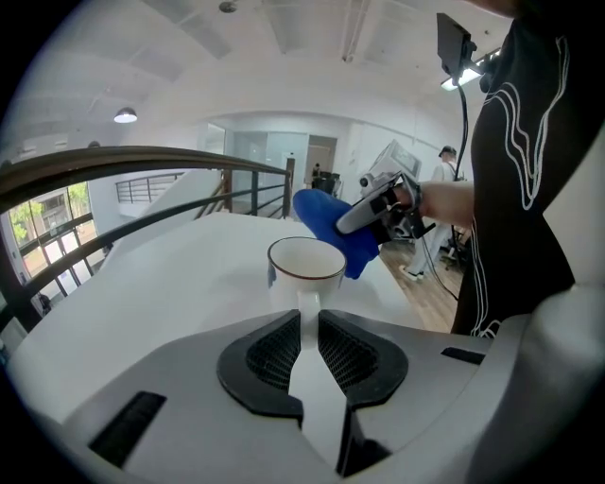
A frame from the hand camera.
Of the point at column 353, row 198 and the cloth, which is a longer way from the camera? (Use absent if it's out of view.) The point at column 353, row 198
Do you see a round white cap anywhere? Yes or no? No
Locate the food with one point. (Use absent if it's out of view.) absent
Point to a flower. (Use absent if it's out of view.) absent
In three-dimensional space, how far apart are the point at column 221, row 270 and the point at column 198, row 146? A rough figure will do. Approx. 459 cm
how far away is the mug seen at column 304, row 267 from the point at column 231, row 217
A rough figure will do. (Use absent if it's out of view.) Approx. 47 cm
